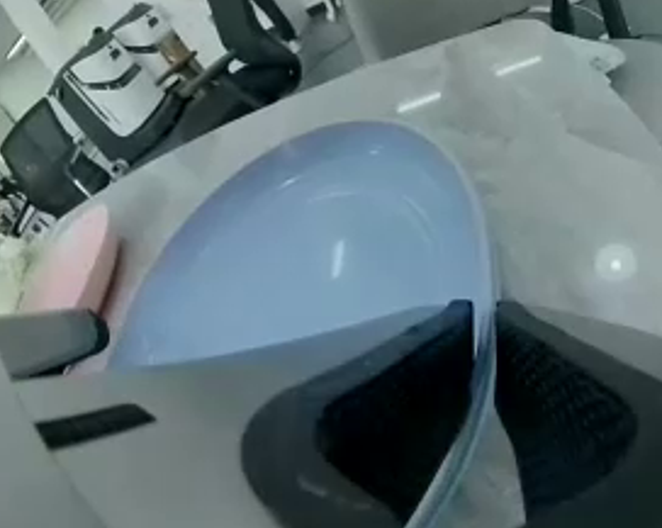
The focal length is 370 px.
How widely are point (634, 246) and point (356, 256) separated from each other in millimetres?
129

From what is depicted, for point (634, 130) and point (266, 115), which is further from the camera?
point (266, 115)

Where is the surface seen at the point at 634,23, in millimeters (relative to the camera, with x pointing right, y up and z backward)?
(1180, 922, -898)

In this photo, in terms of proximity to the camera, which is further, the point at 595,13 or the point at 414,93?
the point at 595,13

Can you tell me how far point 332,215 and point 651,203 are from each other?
0.532 ft

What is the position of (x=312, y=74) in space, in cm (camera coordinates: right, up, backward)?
(-20.4, 131.2, -248.5)

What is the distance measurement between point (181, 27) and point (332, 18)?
1.44 meters

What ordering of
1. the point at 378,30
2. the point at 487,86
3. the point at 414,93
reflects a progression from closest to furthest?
the point at 487,86 < the point at 414,93 < the point at 378,30

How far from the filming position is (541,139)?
176 mm

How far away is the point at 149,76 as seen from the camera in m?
3.35

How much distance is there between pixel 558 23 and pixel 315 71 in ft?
7.22

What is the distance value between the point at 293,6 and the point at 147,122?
5.604ft

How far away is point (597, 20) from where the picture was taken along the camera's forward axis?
1068 millimetres

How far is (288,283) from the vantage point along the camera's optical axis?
8.42 inches

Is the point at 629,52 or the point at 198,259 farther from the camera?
the point at 629,52

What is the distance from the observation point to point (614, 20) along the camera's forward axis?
46.5 centimetres

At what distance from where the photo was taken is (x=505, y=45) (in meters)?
0.23

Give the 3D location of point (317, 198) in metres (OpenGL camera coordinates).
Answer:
(-0.008, 0.036, -0.214)

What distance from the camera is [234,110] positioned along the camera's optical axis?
4.659ft

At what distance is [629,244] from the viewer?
126mm

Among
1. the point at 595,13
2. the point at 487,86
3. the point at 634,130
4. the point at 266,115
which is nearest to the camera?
the point at 634,130

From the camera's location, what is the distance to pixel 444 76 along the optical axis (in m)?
0.26

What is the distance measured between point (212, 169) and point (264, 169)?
8.30 inches
